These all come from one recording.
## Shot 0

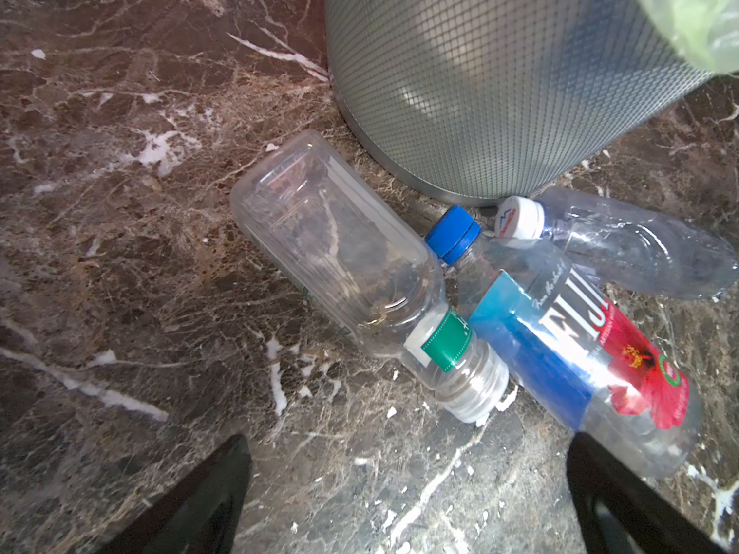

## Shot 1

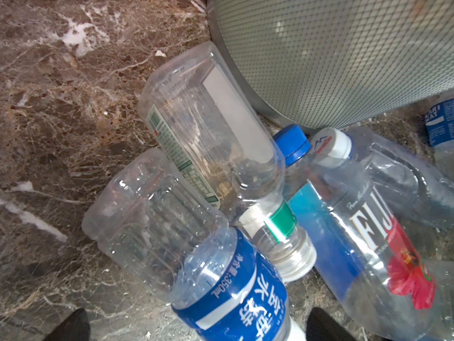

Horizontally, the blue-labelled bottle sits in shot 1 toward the left.
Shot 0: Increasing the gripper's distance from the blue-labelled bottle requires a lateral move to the left.
